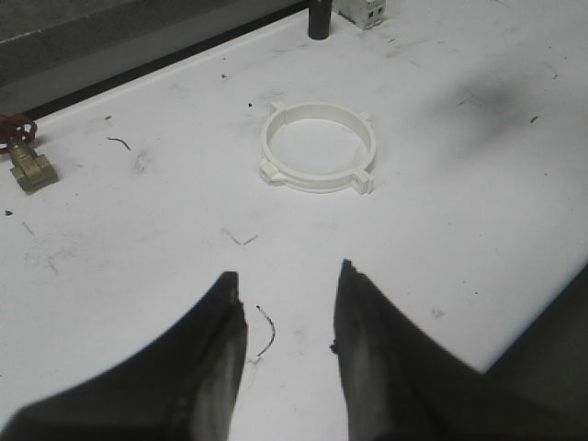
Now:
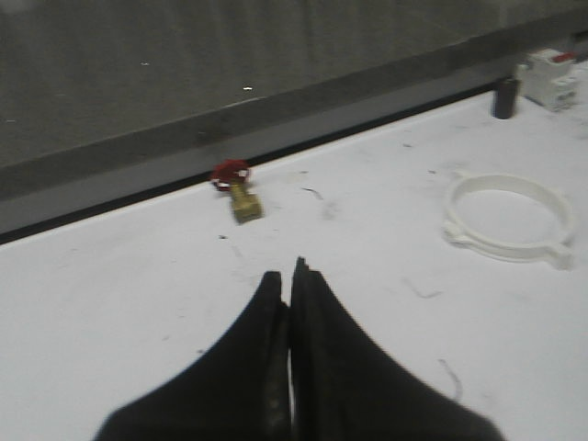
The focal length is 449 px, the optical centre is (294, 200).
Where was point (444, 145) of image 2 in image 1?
[261, 73]
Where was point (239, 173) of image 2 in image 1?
[23, 128]
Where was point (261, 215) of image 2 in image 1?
[56, 179]
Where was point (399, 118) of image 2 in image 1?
[214, 45]
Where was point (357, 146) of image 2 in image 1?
[170, 81]
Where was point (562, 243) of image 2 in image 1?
[365, 169]
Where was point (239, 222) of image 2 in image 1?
[28, 192]
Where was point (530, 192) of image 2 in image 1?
[341, 119]
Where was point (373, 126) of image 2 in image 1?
[186, 55]
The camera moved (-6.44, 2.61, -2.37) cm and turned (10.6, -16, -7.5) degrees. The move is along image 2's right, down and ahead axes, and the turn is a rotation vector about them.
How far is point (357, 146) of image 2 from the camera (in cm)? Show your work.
Match in image 1: (170, 81)
Lens distortion: small
Corrected for the turn = (170, 81) rotated by (-10.6, 16, 7.5) degrees = (310, 163)
Shift in x = 310 − 357 = -47 px
Pixels from centre = 310 − 294 = 16 px
Depth = (focal length × move right − pixels from centre × move ahead) / shift = (449 × (-6.44) − 16 × (-2.37)) / (-47) = (-2891.56 − (-37.92)) / (-47) = -2853.64 / (-47) = 60.7 cm
